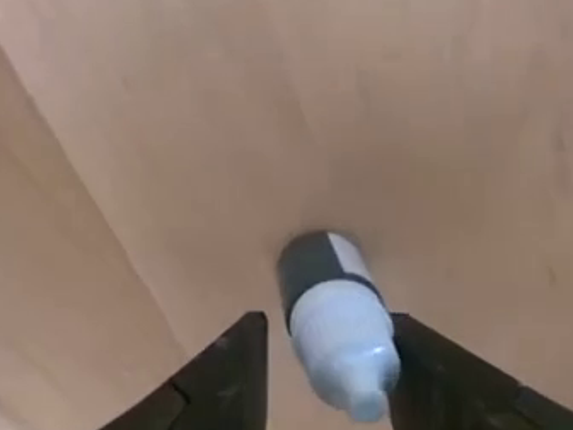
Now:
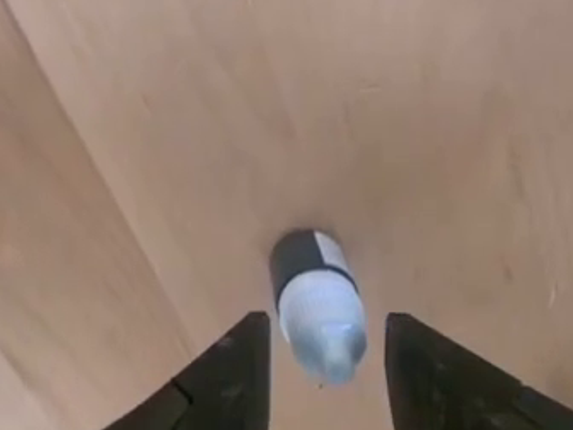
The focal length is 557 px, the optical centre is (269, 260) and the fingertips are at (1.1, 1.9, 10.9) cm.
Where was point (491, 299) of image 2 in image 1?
[533, 307]
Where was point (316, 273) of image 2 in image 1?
[335, 285]
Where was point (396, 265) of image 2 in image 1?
[422, 269]
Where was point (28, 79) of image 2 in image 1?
out of view
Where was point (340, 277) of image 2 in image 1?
[362, 288]
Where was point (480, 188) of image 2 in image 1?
[519, 183]
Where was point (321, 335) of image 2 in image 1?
[345, 362]
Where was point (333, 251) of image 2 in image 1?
[352, 257]
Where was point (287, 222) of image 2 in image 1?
[296, 224]
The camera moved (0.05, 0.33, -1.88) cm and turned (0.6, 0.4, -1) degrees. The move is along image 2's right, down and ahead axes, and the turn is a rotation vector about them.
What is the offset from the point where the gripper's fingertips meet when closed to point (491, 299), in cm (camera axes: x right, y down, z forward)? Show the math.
Match in image 1: (533, 307)
Lens distortion: small
Without the rotation = (533, 307) rotated by (-0.6, -0.4, 1) degrees = (528, 317)
Disparity in x = 528 − 491 = 37 px
Pixels from centre = 528 − 269 = 259 px
Depth = (focal length × move right − pixels from centre × move ahead) / disparity = (557 × 0.05 − 259 × (-1.88)) / 37 = (27.85 − (-486.92)) / 37 = 514.77 / 37 = 13.9 cm
Right of the camera = (x − centre x) × depth / focal length = (491 − 269) × 13.9 / 557 = 5.5 cm
Down from the camera = (y − centre y) × depth / focal length = (299 − 260) × 13.9 / 557 = 1.0 cm
Offset = (right, down, depth) − fingertips = (5.5, 1.0, 13.9) − (1.1, 1.9, 10.9) = (4.4, -0.9, 3.0) cm
Between the fingers? no
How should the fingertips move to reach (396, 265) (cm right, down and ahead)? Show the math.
Match in image 1: (422, 269)
Lens distortion: small
Without the rotation = (422, 269) rotated by (-0.6, -0.4, 1) degrees = (418, 277)
Disparity in x = 418 − 396 = 22 px
Pixels from centre = 418 − 269 = 149 px
Depth = (focal length × move right − pixels from centre × move ahead) / disparity = (557 × 0.05 − 149 × (-1.88)) / 22 = (27.85 − (-280.12)) / 22 = 307.97 / 22 = 14.0 cm
Right of the camera = (x − centre x) × depth / focal length = (396 − 269) × 14.0 / 557 = 3.2 cm
Down from the camera = (y − centre y) × depth / focal length = (265 − 260) × 14.0 / 557 = 0.1 cm
Offset = (right, down, depth) − fingertips = (3.2, 0.1, 14.0) − (1.1, 1.9, 10.9) = (2.1, -1.8, 3.1) cm
Between the fingers? no
